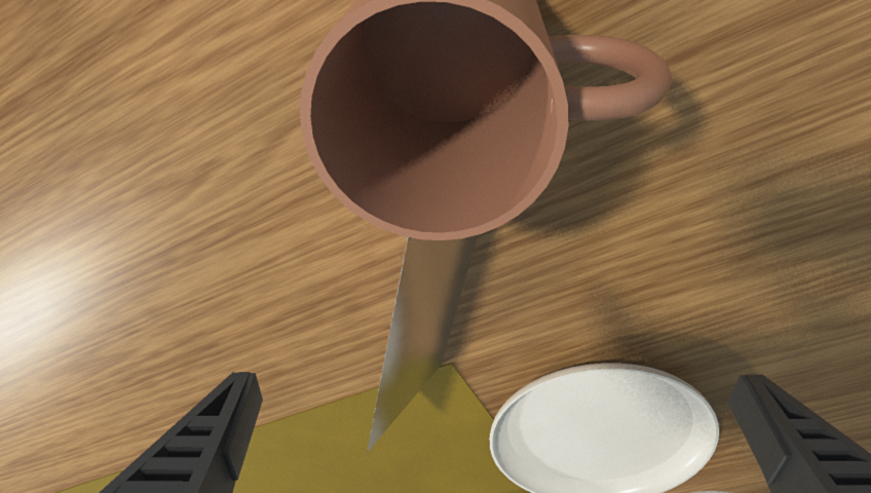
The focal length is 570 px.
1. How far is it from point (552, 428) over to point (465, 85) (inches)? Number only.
9.3
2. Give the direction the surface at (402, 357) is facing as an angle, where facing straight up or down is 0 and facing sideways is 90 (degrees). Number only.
63
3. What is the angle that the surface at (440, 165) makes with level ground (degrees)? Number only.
90
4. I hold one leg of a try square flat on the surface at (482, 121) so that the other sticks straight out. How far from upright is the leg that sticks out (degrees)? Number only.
90
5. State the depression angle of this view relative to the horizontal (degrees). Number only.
54
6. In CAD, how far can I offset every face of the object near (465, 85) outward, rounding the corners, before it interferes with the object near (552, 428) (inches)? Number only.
6.1
